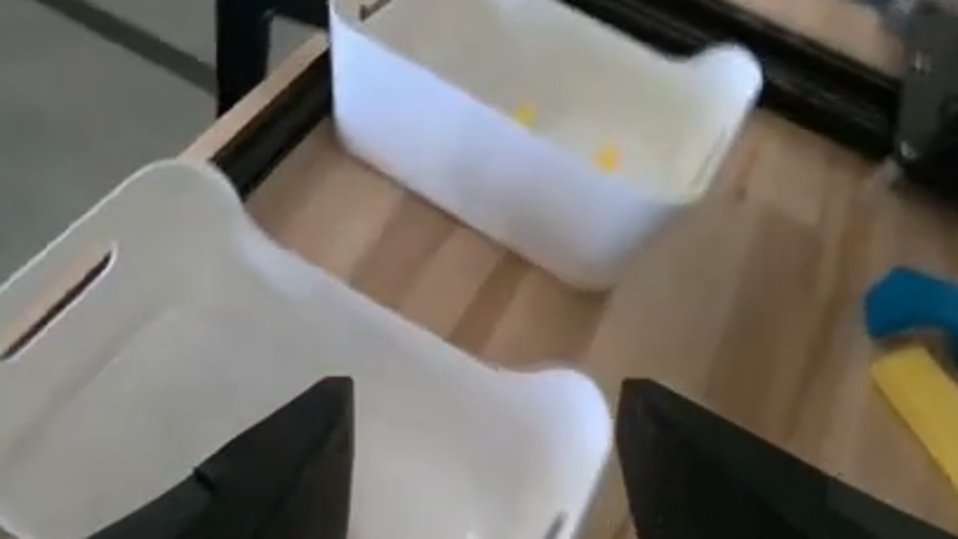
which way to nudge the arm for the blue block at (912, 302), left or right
right
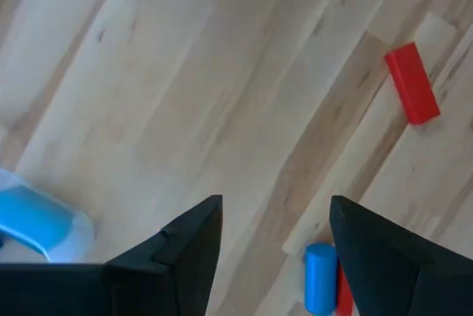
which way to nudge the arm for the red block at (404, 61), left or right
right
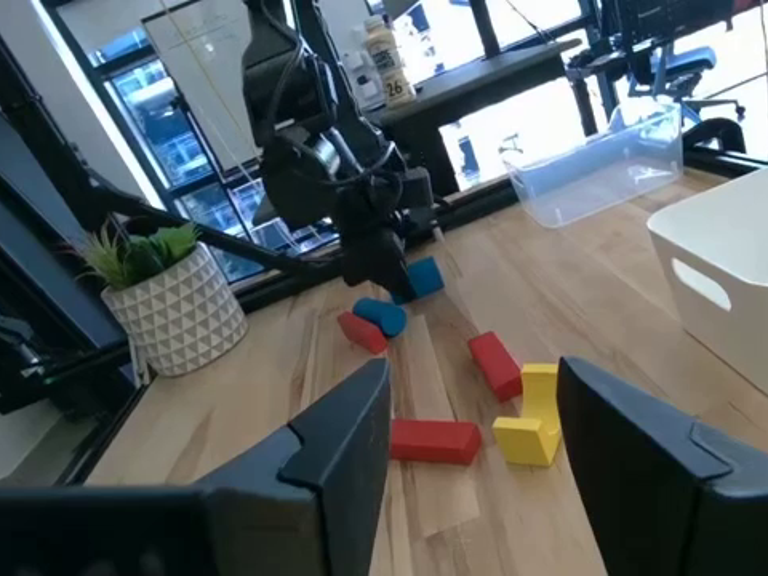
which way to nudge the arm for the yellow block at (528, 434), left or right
right
